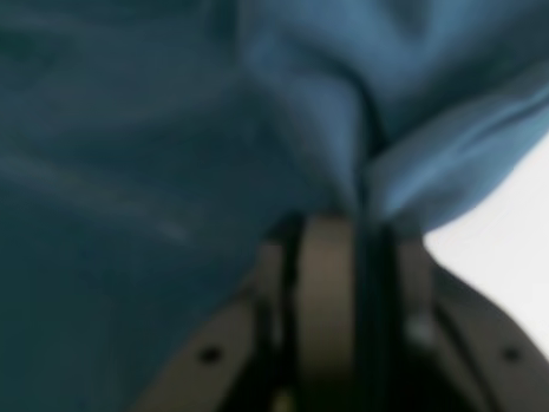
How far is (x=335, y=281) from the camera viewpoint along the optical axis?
3.75 inches

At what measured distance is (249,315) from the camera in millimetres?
92

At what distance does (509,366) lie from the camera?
2.89 inches

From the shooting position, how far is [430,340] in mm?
84
